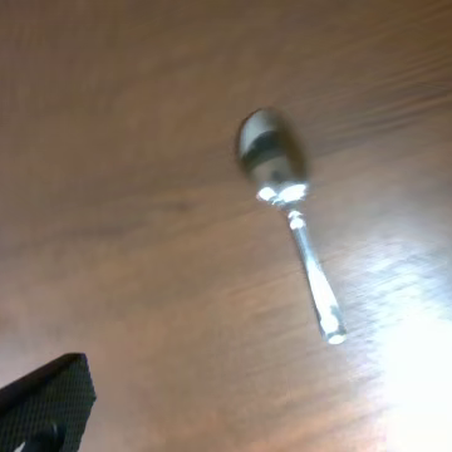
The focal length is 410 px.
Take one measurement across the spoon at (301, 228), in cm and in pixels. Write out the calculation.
Real span ~ 17.2 cm
Edges: (251, 114), (341, 316)
Apparent span = sqrt((341 - 251)**2 + (316 - 114)**2) = 221 px
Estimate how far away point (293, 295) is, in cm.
31.9
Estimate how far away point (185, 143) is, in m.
0.273
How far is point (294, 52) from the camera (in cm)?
26.4
